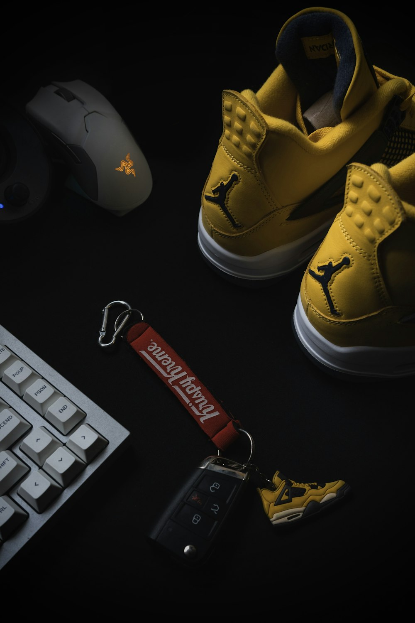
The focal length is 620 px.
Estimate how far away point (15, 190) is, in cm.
46.0
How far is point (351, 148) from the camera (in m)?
0.409
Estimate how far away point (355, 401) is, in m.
0.437
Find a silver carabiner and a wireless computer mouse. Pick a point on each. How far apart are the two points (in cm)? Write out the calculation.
Silver carabiner: pixel (115, 324), depth ≈ 45.8 cm
Wireless computer mouse: pixel (93, 144), depth ≈ 46.5 cm
Difference across the image ≈ 13.5 cm
Depth difference = 46.5 - 45.8 = 0.7 cm
Straight-line distance = sqrt(difference across the image^2 + depth difference^2) = sqrt(13.5^2 + 0.7^2) = 13.5 cm
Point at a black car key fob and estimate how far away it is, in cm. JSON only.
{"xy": [200, 511], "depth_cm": 38.6}
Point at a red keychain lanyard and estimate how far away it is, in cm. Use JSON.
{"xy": [174, 376], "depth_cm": 42.9}
